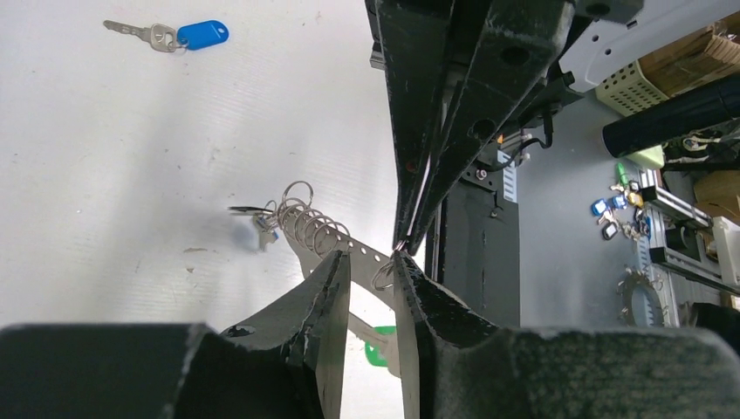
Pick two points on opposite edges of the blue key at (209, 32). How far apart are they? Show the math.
Real span ≈ 4.6 cm
Edges: (178, 40), (227, 28)
Apparent span = √((227 - 178)² + (40 - 28)²) = 50 px
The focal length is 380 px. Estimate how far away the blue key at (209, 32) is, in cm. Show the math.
Depth = focal length × real span / apparent span = 380 × 4.6 / 50 = 35.0 cm
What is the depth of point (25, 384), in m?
0.031
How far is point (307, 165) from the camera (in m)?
0.375
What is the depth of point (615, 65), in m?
0.400
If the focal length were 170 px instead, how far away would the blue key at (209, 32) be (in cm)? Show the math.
Depth = focal length × real span / apparent span = 170 × 4.6 / 50 = 15.6 cm
